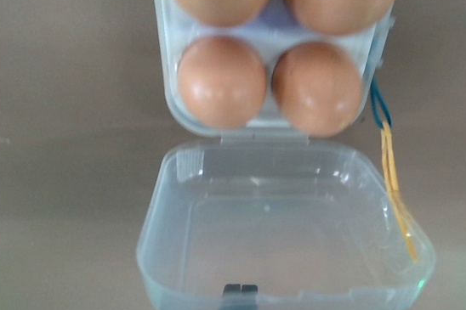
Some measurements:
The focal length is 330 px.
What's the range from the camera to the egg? Approximately 13.2 cm
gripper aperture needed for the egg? Approximately 3.8 cm
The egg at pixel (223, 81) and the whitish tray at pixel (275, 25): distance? Approximately 3.4 cm
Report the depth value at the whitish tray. Approximately 13.9 cm
